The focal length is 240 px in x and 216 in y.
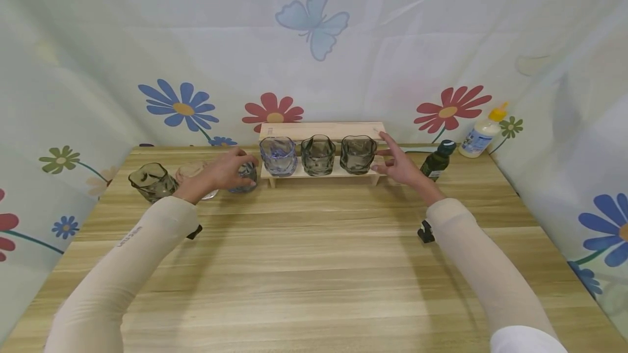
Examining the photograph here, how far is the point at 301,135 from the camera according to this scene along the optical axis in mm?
561

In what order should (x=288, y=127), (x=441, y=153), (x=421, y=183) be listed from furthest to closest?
(x=288, y=127), (x=441, y=153), (x=421, y=183)

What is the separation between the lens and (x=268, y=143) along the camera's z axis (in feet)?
1.771

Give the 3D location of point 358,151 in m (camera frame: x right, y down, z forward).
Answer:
(0.094, -0.070, 0.574)

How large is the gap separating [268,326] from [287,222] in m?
0.209

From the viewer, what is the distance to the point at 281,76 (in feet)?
1.635

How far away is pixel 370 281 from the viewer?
17.71 inches

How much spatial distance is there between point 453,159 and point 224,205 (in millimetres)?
621

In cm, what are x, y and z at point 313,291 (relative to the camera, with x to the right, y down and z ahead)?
(-1.2, 22.8, 43.6)

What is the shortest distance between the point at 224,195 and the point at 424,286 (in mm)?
475

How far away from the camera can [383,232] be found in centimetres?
51.8

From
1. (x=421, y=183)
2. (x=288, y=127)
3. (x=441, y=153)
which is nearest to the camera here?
(x=421, y=183)

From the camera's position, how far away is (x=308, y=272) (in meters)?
0.456

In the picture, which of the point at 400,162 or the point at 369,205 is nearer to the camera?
the point at 400,162

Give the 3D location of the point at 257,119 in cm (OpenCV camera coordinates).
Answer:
(-15.2, -15.8, 58.9)

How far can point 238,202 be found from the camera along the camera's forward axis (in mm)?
559

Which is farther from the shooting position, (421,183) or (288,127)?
(288,127)

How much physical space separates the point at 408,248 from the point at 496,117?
0.412 metres

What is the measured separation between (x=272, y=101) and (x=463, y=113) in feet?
1.533

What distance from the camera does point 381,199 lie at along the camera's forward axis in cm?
57.5

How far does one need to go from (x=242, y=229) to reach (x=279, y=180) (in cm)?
15.9

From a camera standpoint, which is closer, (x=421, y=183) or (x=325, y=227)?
(x=421, y=183)

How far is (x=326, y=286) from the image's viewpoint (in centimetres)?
44.2
